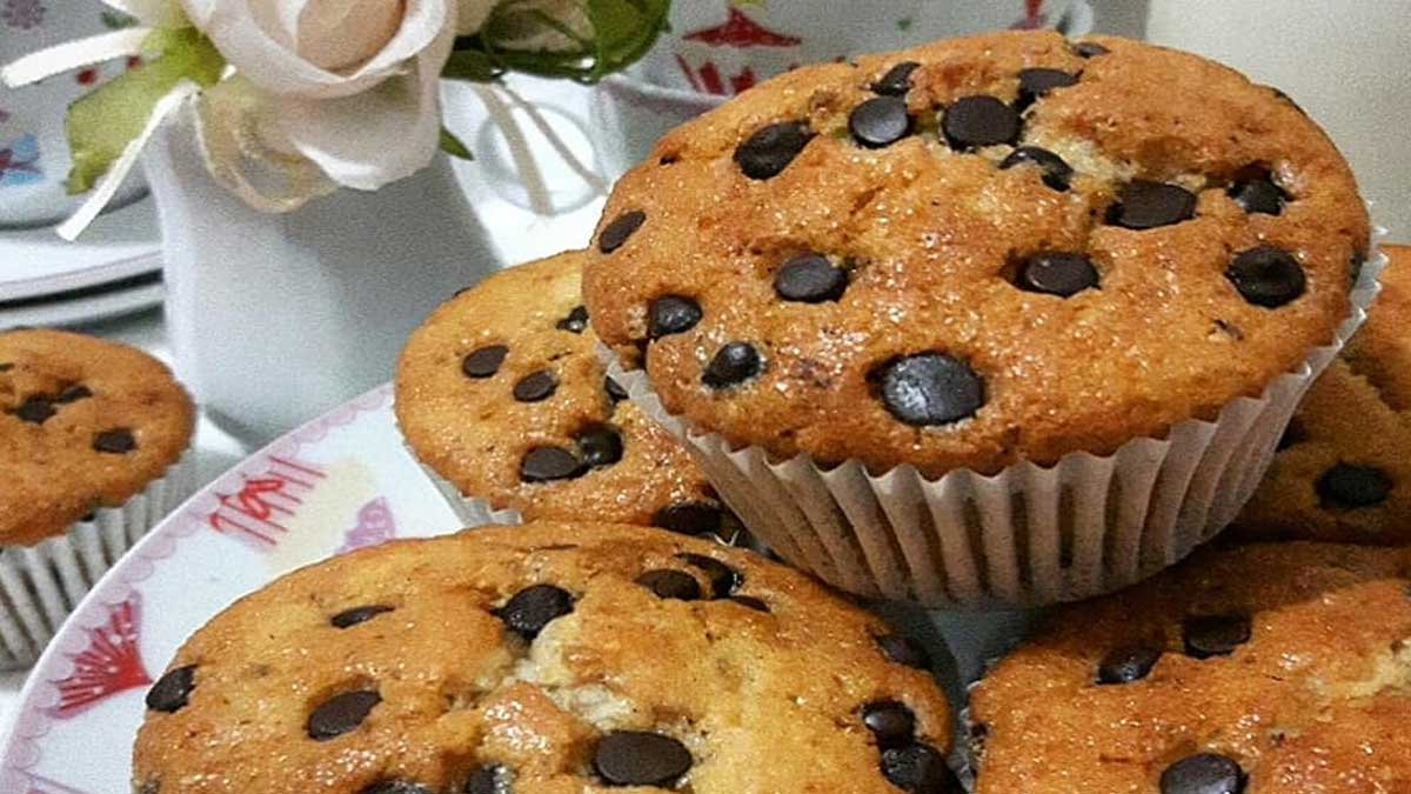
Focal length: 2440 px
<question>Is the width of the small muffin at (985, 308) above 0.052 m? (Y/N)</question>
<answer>Y</answer>
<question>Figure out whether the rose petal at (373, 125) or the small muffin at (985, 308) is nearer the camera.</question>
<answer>The nearer one is the small muffin.</answer>
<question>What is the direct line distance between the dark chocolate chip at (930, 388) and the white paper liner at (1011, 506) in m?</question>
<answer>Roughly 0.016 m in a straight line.</answer>
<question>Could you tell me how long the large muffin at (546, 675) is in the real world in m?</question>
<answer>About 0.071 m, I think.</answer>
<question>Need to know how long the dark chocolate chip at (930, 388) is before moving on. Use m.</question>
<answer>It's about 0.010 m long.</answer>
